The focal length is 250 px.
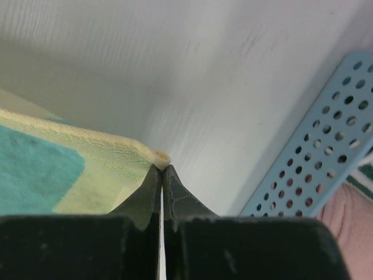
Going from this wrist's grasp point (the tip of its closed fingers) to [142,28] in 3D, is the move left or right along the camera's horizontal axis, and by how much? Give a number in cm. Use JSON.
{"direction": "left", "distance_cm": 2.3}

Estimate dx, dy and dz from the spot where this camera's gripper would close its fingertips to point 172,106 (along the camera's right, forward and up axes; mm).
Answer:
(1, 93, 49)

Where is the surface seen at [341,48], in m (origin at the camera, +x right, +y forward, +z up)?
(0.148, 0.254, 0.088)

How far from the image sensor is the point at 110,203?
0.845 ft

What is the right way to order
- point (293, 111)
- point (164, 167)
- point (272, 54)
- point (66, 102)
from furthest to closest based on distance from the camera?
point (293, 111), point (272, 54), point (66, 102), point (164, 167)

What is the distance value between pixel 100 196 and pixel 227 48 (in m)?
0.190

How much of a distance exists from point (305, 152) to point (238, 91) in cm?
8.6

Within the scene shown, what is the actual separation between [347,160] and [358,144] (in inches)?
0.57

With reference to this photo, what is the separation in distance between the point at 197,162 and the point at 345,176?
130 mm

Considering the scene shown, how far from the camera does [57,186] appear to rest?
0.243 metres

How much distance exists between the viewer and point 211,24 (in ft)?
0.722

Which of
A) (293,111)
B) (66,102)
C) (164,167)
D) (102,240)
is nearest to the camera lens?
(102,240)

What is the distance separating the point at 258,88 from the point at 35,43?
20.4 centimetres

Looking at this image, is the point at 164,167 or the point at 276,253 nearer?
the point at 276,253

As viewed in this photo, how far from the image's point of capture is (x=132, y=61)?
0.714ft

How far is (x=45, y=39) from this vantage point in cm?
19.6

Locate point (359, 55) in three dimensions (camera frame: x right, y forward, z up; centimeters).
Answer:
(15.4, 23.8, 7.5)

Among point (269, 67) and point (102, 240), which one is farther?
point (269, 67)

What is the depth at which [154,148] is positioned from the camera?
0.255 m

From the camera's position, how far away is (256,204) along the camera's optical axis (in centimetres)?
28.8

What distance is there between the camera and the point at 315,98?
269 millimetres

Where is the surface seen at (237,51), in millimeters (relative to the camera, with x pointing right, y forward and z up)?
(45, 234, 80)

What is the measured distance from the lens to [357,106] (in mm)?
219

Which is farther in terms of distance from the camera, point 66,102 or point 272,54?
point 272,54

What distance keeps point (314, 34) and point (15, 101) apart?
0.278 m

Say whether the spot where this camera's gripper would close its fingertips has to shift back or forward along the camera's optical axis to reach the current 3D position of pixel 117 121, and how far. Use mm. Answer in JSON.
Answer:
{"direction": "forward", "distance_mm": 87}

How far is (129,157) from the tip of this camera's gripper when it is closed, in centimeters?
2.2
